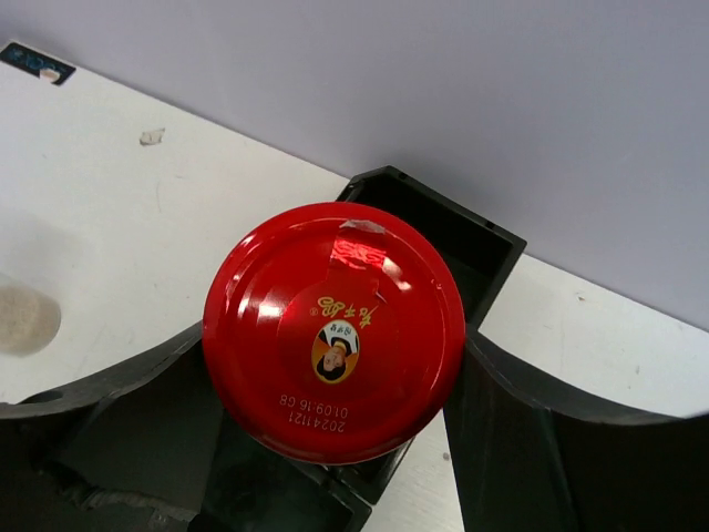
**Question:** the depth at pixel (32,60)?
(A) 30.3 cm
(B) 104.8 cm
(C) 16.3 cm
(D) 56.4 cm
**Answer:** D

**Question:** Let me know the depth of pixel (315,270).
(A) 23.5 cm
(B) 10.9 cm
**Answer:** B

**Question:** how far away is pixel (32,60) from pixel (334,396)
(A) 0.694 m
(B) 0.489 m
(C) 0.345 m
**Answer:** A

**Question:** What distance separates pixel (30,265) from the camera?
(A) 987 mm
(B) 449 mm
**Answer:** B

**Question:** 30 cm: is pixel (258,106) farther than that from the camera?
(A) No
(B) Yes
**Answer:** B

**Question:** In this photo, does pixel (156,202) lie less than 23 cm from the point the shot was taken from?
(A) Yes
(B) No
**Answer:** B

